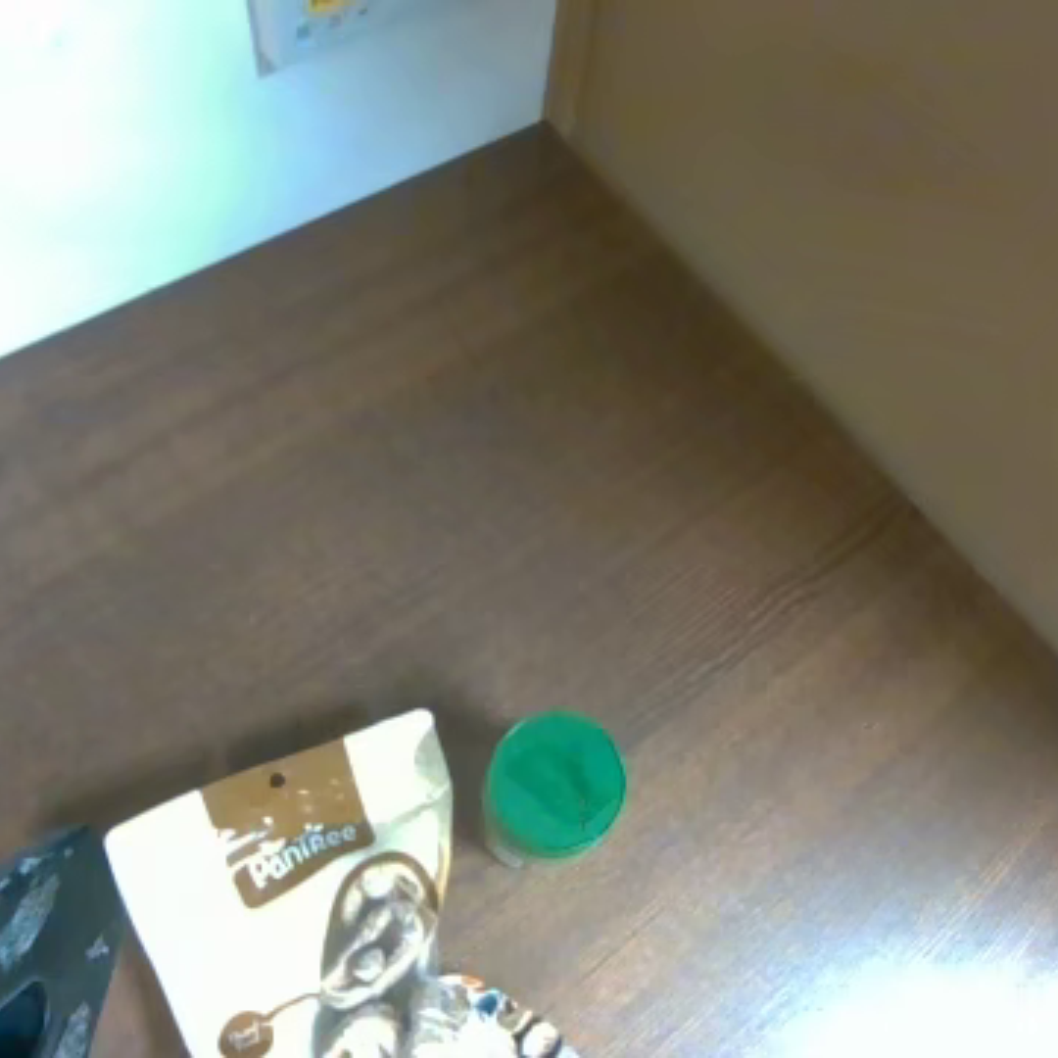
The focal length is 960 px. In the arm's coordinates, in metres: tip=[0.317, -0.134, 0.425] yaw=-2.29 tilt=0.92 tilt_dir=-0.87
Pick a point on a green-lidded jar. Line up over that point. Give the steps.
Green-lidded jar: pixel (556, 768)
Spot straight below the gripper: (455, 983)
Error right in the picture ≈ 0.039 m
Error up in the picture ≈ 0.092 m
Picture right, in the arm's axes = (cos(yaw), sin(yaw)) = (cos(-2.29), sin(-2.29)) = (-0.659, -0.752)
Picture up, in the arm's axes = (-sin(yaw), cos(yaw)) = (0.752, -0.659)
Move = error right · picture right + error up · picture up = 0.039 · (-0.659, -0.752) + 0.092 · (0.752, -0.659) = (0.043, -0.090) m
Goal = tip + move = (0.317, -0.134) + (0.043, -0.090) = (0.360, -0.224) m
Length of the move = √(0.043² + (-0.090)²) = 0.100 m
Already lined up (within 0.02 m)? 0.100 ≥ 0.02, so no
